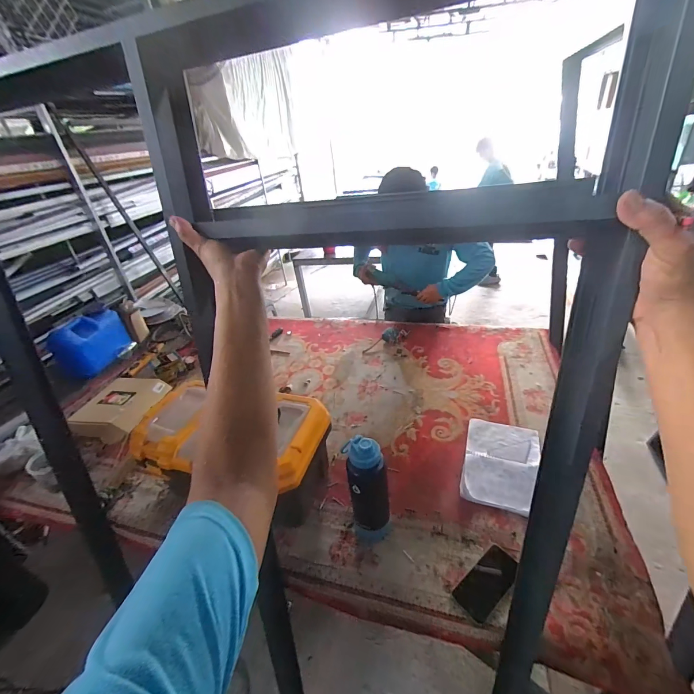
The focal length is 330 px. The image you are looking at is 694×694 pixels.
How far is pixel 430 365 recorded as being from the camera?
137.0 centimetres

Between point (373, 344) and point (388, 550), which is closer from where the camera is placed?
point (388, 550)

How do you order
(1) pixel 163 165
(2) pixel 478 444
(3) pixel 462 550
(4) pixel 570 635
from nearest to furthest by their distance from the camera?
(1) pixel 163 165
(4) pixel 570 635
(3) pixel 462 550
(2) pixel 478 444

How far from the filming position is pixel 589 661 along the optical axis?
604 millimetres

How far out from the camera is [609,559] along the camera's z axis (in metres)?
0.73

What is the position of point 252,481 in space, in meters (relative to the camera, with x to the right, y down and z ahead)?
(-0.093, 0.133, 0.327)

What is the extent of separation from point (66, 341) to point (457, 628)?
6.266 feet

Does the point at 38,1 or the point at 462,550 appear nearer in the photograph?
the point at 462,550

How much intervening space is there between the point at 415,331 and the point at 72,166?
6.322 ft

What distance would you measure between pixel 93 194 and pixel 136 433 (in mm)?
1633

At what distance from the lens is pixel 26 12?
142.3cm

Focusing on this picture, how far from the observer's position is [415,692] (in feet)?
3.82

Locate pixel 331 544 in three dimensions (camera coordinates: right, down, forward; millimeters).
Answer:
(-40, 497, 833)

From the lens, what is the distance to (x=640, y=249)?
0.30 metres

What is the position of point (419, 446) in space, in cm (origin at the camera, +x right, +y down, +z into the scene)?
(23.0, 31.8, 105.5)

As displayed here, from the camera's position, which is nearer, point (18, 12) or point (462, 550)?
point (462, 550)

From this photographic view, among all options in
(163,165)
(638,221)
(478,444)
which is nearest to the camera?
(638,221)

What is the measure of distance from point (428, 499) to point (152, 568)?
787 mm

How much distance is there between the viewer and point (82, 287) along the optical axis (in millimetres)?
2212

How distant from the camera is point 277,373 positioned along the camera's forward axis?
1.47 meters

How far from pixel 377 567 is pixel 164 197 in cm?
85.6

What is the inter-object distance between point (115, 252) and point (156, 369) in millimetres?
1126

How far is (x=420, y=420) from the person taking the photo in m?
1.15
